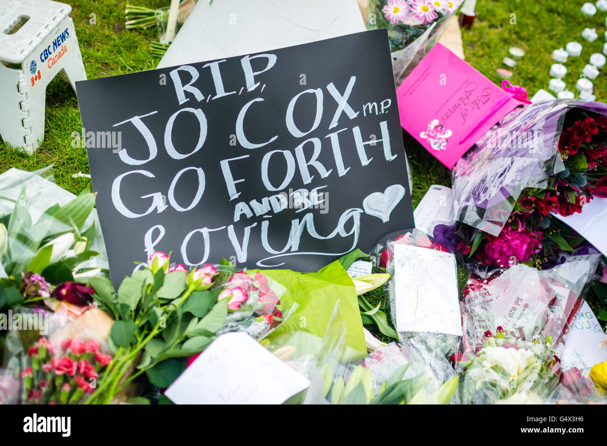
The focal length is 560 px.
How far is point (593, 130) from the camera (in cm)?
100.6
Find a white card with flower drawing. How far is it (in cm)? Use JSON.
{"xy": [425, 290], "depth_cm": 100.8}
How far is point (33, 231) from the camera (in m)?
0.81
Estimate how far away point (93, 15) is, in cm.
145.6
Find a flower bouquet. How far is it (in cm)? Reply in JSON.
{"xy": [508, 371], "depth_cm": 85.4}
